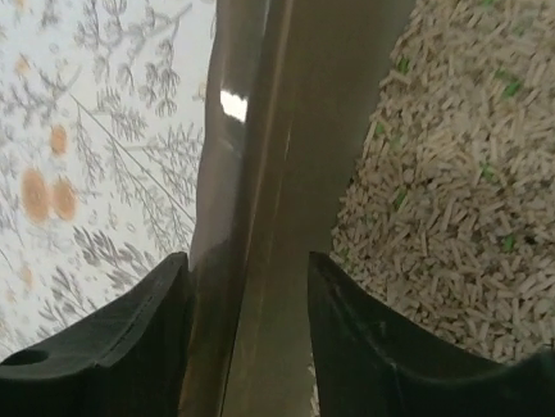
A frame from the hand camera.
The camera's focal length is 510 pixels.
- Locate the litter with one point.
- <510, 170>
